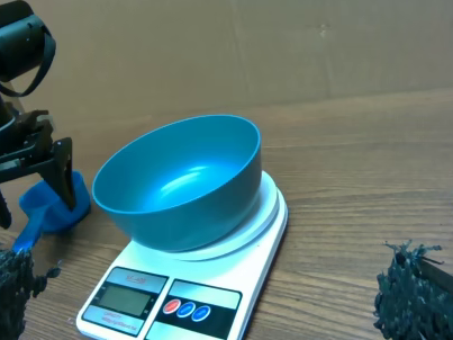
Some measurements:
[request] Fingertip proximity: the scale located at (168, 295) or the round deep blue plastic bowl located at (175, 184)? Format: JSON
[reply] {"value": "scale"}
[request] The blue scoop located at (53, 220) on the left side of the tool? Format: JSON
[reply] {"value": true}
[request] What's the along-axis gap between the gripper tips and the blue scoop located at (53, 220)? (in millimeters) Format: JSON
[reply] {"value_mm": 307}
